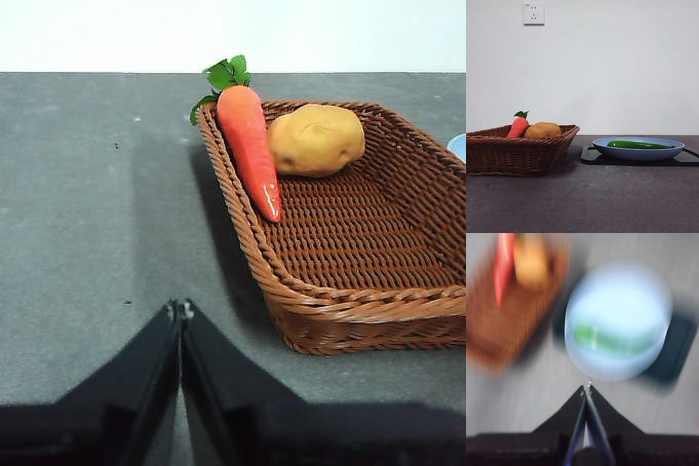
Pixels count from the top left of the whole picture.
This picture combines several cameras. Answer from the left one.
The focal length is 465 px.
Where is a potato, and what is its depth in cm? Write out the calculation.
Location: (316, 138)
Edge pixels: (269, 140), (364, 140)
Apparent size = 364 − 269 = 95 px
True size ≈ 8.5 cm
Distance = focal length × true size ÷ apparent size = 465 × 8.5 ÷ 95 = 41.6 cm
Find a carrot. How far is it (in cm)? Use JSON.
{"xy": [246, 143], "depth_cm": 39.1}
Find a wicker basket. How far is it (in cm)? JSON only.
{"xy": [327, 306], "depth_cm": 21.8}
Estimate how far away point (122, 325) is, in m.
0.285
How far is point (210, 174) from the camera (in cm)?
46.0
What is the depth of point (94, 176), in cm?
44.2
